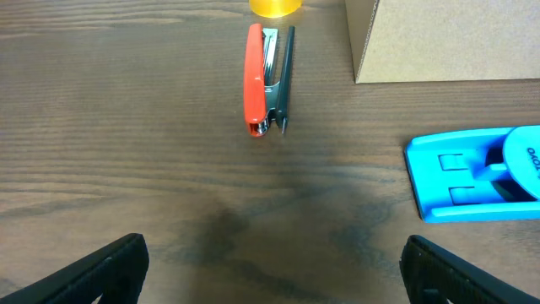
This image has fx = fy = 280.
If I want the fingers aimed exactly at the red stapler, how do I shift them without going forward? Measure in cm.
0.4 centimeters left and 2.2 centimeters up

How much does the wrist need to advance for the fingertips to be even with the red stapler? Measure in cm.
12.6 centimeters

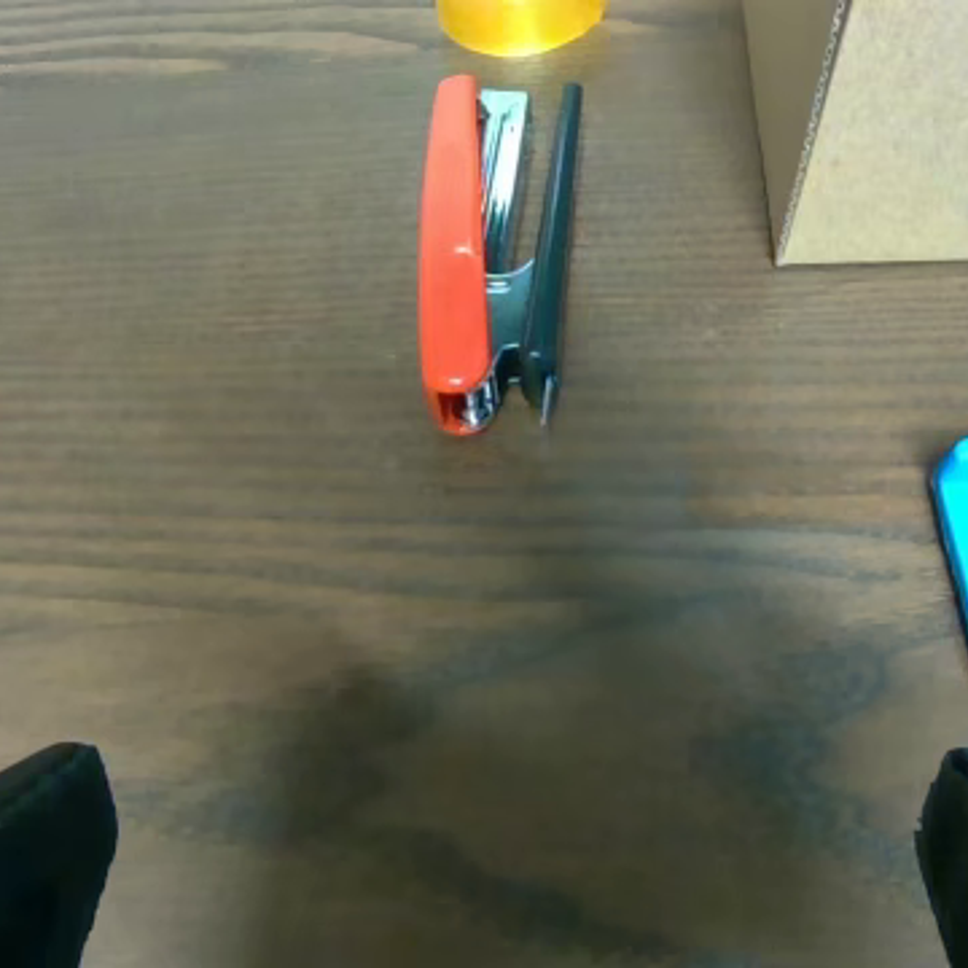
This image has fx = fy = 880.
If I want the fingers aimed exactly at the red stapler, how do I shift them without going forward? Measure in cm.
0.4 centimeters left and 2.2 centimeters up

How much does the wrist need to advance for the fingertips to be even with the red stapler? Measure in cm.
12.5 centimeters

